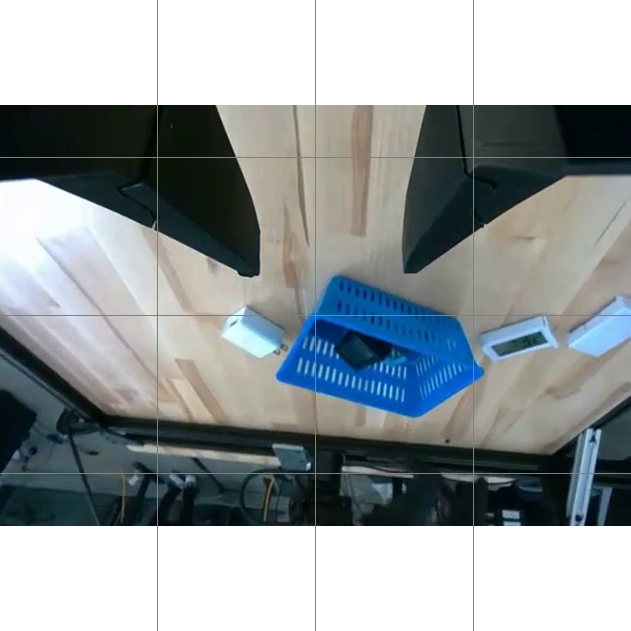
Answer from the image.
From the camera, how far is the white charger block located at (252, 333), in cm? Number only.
35.8

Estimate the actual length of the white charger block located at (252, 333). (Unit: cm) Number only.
5.8

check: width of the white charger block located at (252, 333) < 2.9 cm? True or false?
False

